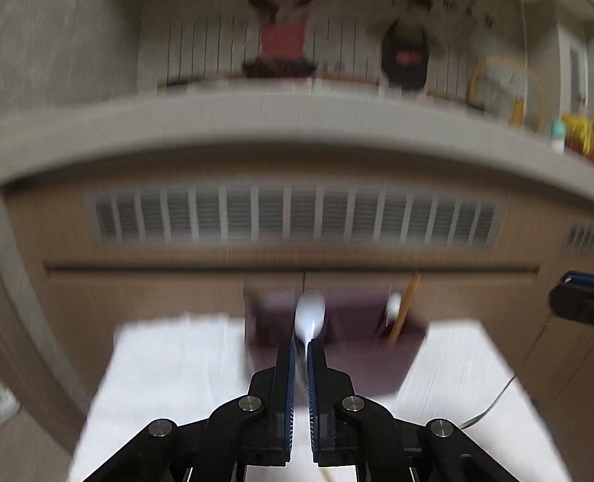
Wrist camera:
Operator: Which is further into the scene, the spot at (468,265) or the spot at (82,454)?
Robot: spot at (468,265)
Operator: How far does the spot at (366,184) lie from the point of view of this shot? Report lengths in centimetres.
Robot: 32.8
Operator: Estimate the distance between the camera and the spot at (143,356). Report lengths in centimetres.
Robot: 34.4
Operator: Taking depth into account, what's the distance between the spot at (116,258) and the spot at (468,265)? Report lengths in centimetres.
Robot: 51.4
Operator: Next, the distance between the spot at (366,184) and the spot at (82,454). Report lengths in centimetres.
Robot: 46.7
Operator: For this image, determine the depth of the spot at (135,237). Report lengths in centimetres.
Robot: 33.8
